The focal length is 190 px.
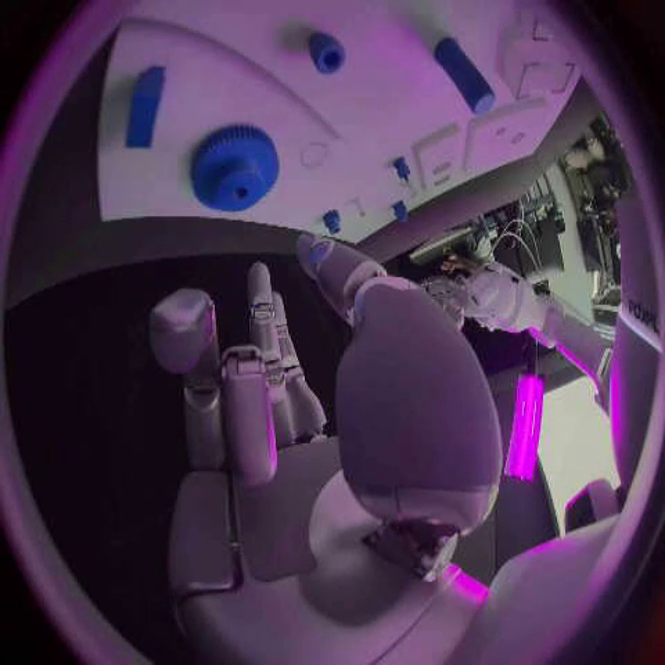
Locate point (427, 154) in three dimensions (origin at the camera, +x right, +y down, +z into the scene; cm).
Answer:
(10.9, -15.4, 14.9)

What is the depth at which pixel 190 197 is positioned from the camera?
10.7 cm

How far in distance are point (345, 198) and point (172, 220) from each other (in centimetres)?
19.2

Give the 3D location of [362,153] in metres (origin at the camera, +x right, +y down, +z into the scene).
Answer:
(0.033, -0.133, 0.142)

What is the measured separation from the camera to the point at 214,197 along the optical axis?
0.333ft

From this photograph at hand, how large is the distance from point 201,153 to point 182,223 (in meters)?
0.077

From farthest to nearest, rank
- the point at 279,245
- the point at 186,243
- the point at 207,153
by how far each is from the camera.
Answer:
1. the point at 279,245
2. the point at 186,243
3. the point at 207,153

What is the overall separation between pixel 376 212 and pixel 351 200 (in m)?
0.078

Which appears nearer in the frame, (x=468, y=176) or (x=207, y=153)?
(x=207, y=153)

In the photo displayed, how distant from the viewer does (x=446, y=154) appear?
152 mm

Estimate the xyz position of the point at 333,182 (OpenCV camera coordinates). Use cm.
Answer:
(0.7, -12.6, 17.2)

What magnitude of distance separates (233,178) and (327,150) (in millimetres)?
82

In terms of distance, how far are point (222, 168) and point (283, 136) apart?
0.045 m

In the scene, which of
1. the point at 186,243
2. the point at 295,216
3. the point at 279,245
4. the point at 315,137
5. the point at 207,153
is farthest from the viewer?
the point at 279,245

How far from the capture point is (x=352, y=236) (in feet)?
1.126

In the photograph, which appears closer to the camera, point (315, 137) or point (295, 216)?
point (315, 137)

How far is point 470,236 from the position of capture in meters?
1.294

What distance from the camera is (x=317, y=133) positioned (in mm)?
109

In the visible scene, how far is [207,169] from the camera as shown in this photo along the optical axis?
0.086 meters

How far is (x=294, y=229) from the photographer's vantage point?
24.0 centimetres

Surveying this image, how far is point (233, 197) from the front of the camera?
0.108 m

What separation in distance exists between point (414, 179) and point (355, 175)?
101 mm

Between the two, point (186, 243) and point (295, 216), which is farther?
point (295, 216)
